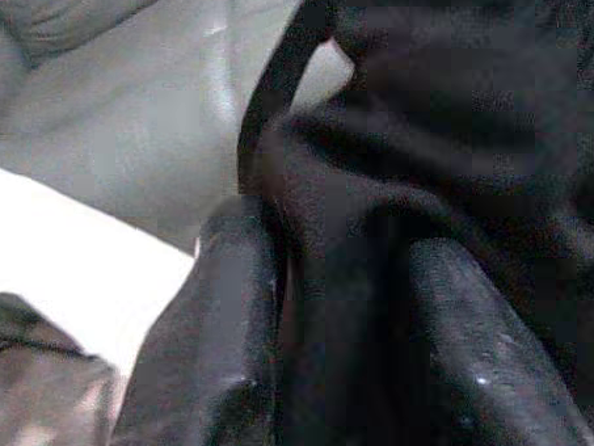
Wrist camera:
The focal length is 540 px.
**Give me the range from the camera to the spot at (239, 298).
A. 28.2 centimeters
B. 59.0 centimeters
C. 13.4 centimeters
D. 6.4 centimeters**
D. 6.4 centimeters

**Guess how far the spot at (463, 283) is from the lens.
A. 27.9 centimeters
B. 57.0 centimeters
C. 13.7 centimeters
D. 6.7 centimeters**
D. 6.7 centimeters

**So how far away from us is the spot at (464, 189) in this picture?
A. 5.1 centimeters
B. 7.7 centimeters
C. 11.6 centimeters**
B. 7.7 centimeters

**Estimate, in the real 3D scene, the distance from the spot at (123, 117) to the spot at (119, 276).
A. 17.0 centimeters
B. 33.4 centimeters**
B. 33.4 centimeters

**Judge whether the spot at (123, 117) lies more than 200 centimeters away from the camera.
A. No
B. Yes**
A. No

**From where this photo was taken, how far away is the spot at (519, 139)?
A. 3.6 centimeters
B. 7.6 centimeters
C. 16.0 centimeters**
B. 7.6 centimeters

